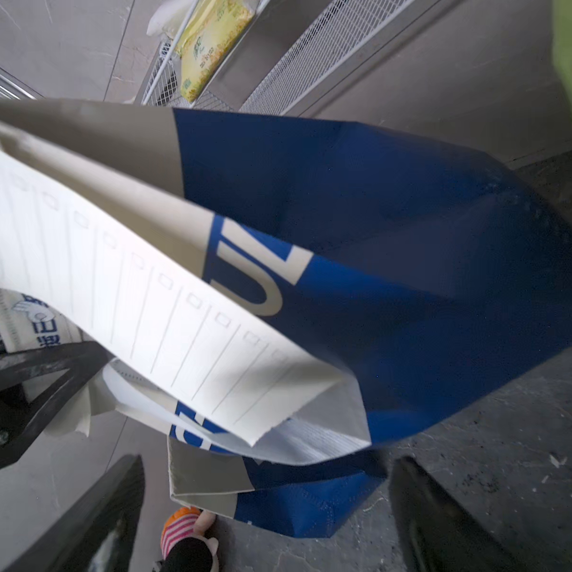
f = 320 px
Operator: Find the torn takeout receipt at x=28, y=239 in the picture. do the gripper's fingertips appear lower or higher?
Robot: lower
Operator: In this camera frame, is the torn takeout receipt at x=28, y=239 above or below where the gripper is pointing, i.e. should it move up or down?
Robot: up
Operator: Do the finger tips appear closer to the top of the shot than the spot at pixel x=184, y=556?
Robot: yes
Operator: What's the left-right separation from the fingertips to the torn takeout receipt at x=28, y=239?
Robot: 7.8 centimeters to the left
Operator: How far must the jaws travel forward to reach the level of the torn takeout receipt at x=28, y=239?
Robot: 3.5 centimeters
